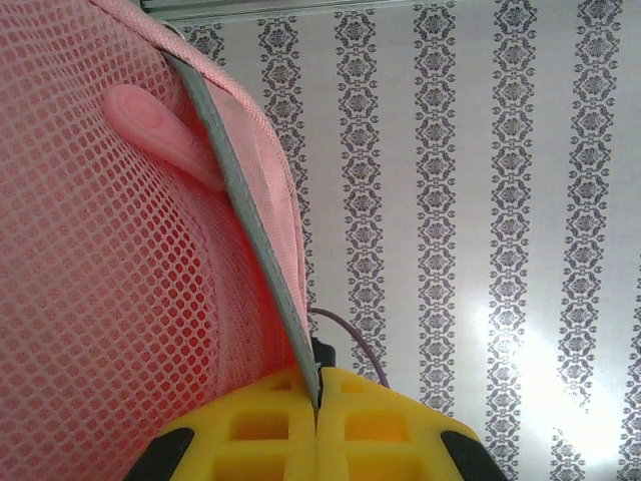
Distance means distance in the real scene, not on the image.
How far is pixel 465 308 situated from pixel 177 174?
760mm

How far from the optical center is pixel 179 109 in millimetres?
90

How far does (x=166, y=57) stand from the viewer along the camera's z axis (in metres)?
0.088

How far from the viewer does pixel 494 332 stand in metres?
0.770

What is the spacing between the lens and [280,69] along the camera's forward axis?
0.698 m

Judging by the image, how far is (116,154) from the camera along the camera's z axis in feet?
0.275

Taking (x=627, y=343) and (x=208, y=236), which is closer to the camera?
(x=208, y=236)

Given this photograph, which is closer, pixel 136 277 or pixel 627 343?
pixel 136 277

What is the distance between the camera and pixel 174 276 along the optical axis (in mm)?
90

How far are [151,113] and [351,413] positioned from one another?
0.074 meters

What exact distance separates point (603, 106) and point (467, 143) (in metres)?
0.236

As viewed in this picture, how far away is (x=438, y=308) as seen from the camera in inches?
30.22

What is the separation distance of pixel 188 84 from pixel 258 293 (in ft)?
0.166

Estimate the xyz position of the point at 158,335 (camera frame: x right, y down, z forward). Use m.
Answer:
(-0.034, 0.020, 0.086)

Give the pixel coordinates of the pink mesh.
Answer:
(101, 281)

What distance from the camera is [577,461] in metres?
0.819

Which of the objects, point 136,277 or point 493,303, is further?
point 493,303

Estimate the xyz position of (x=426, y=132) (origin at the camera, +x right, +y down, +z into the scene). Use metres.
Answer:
(0.201, -0.198, 0.703)
